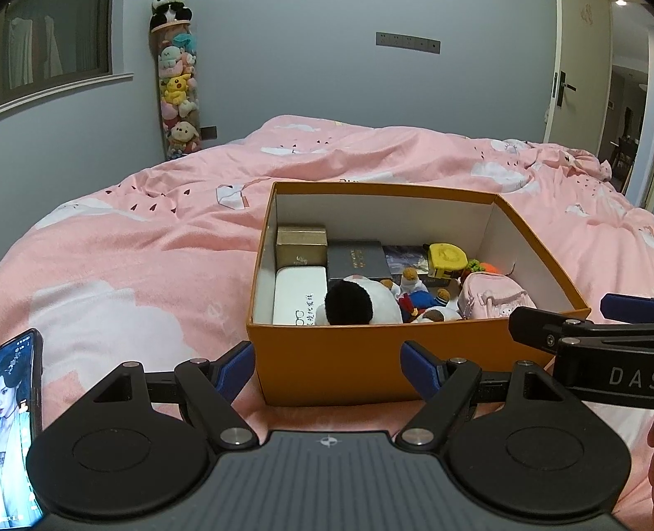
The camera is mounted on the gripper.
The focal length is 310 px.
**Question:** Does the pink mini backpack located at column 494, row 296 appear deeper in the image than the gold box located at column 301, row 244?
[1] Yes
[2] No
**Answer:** [2] No

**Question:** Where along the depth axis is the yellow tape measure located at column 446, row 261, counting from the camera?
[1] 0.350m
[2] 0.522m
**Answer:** [1] 0.350m

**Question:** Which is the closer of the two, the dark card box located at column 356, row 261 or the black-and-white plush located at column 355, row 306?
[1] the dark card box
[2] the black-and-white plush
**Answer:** [2] the black-and-white plush

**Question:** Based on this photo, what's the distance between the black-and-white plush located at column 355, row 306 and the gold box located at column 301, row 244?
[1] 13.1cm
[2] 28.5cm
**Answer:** [1] 13.1cm

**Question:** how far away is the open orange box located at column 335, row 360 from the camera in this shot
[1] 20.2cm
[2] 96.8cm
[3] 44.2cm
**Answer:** [1] 20.2cm

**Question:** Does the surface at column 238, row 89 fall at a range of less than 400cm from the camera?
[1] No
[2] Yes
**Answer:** [2] Yes

